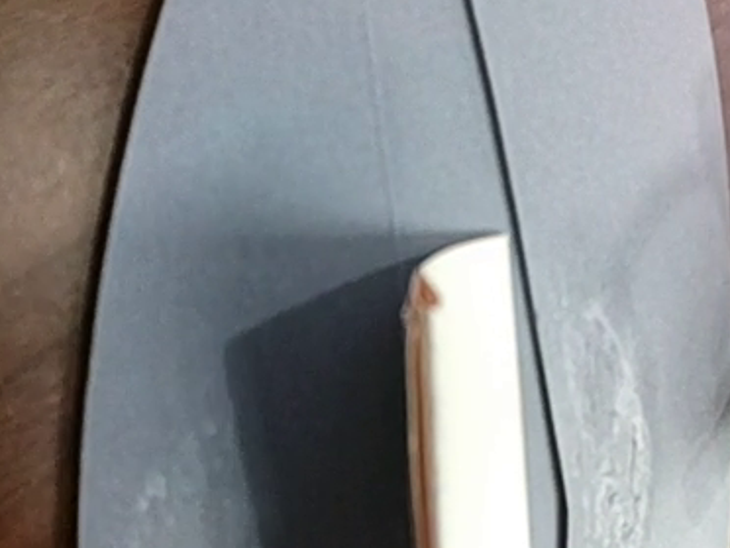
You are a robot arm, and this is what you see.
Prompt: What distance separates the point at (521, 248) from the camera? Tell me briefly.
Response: Depth: 9.9 centimeters.

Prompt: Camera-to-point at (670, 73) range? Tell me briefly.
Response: About 13.2 centimeters.

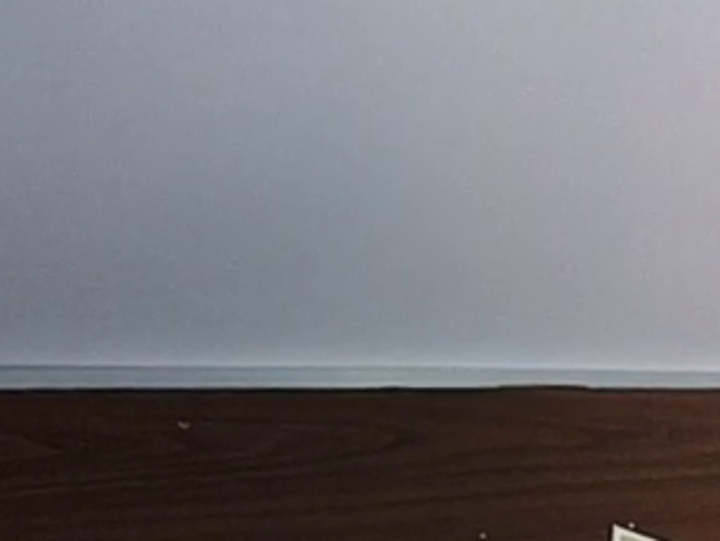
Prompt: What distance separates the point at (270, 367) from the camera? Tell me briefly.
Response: Depth: 56.9 centimeters.

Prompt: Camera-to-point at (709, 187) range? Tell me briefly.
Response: About 55.0 centimeters.

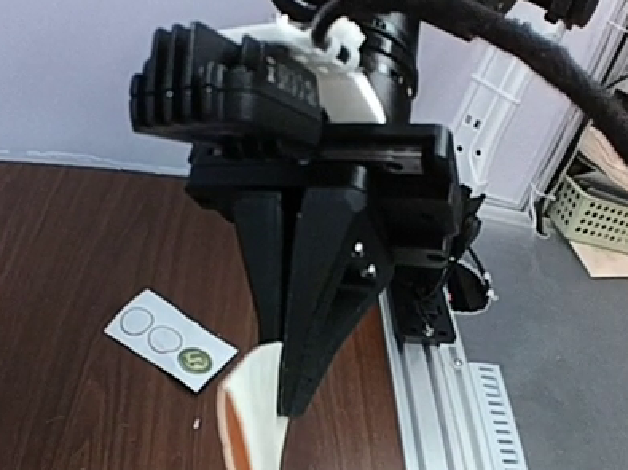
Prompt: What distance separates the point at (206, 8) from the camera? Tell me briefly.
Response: Depth: 61.1 centimeters.

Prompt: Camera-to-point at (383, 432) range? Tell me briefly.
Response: About 45.8 centimeters.

